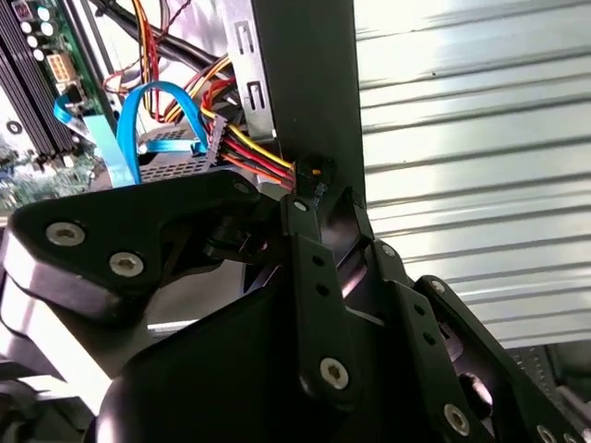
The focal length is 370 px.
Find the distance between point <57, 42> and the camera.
273mm
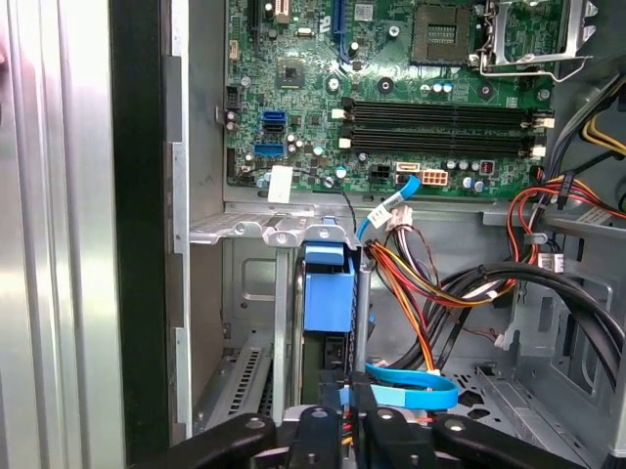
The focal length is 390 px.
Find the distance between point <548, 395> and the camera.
279mm
